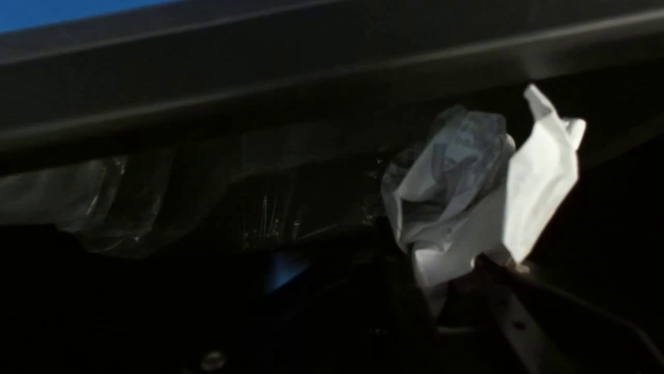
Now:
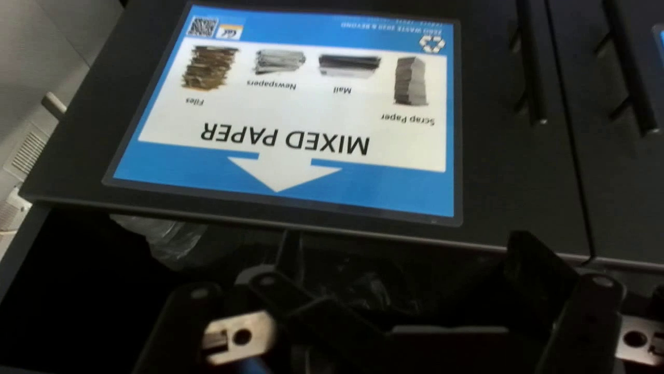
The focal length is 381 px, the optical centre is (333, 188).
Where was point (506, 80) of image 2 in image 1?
out of view
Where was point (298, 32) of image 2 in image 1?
out of view
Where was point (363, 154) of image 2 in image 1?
out of view
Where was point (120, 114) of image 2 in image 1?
out of view
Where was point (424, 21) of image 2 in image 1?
out of view
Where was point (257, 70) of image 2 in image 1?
out of view
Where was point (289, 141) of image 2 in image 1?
out of view
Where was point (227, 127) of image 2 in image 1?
out of view
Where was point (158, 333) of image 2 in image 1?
on the gripper
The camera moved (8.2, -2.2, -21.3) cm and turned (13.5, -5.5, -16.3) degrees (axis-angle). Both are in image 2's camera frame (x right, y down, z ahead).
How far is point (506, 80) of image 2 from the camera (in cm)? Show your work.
Same point in image 1: out of view, so can't triangulate
Estimated depth ≈ 36.9 cm
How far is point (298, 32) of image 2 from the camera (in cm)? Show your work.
Same point in image 1: out of view, so can't triangulate
Estimated depth ≈ 40.7 cm
